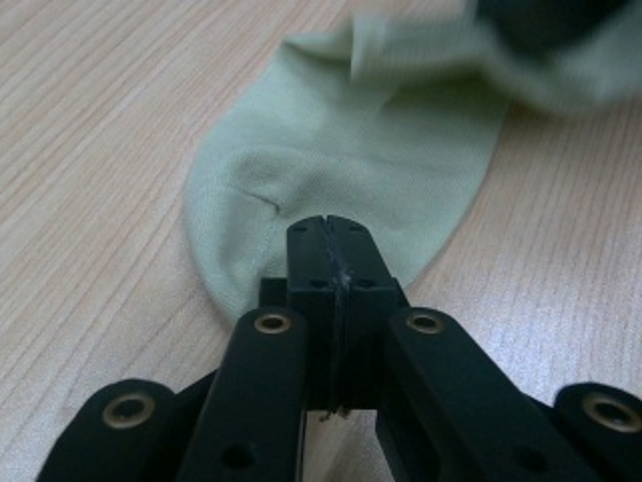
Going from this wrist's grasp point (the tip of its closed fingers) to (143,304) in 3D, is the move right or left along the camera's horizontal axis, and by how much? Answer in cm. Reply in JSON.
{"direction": "left", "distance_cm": 4.6}

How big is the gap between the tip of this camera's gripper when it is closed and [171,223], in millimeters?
45

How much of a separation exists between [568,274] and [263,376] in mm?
92

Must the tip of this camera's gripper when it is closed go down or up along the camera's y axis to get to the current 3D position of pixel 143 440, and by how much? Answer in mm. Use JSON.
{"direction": "down", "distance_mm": 17}

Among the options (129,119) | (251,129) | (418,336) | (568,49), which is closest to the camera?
(418,336)

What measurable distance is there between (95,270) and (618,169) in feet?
0.496

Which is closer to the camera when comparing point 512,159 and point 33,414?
point 33,414

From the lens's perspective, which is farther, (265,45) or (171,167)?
(265,45)

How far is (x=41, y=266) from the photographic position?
114 mm

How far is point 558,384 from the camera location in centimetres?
10.3

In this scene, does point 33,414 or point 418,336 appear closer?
point 418,336

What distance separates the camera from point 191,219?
0.102 meters

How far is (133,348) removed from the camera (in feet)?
0.340

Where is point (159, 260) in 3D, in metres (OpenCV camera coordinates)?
(-0.044, 0.005, 0.115)

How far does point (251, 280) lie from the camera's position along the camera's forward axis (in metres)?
0.096

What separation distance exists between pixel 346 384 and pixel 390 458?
0.014 m

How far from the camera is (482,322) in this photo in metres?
0.110

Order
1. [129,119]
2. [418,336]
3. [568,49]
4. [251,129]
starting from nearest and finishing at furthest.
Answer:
[418,336]
[568,49]
[251,129]
[129,119]

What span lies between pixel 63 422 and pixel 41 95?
113 millimetres

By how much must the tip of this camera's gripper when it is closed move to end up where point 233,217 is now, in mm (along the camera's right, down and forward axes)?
(-20, -13, -14)

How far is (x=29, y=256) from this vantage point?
0.377 feet

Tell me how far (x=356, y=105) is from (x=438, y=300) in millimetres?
60

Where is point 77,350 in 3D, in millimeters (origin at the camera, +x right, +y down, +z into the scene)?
(-61, 27, 103)

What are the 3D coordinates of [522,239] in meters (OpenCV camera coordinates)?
(0.054, 0.000, 0.121)

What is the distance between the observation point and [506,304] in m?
0.112

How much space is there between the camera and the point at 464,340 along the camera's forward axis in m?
0.069

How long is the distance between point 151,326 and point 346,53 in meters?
0.100
